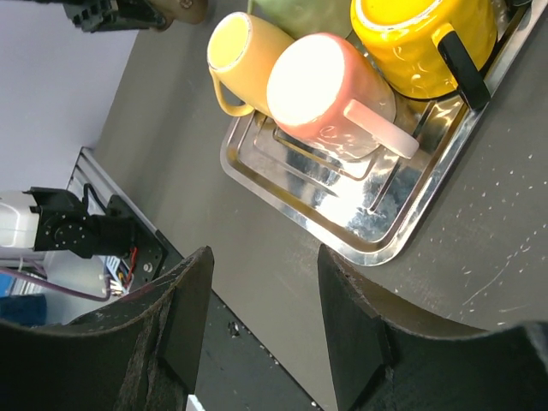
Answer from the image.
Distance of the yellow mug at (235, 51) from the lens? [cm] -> about 29.4 cm
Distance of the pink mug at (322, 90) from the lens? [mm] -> about 247 mm
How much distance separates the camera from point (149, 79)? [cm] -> about 59.0 cm
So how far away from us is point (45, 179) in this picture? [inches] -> about 27.4 in
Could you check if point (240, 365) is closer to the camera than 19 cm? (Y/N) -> N
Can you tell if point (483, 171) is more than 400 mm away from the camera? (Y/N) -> N
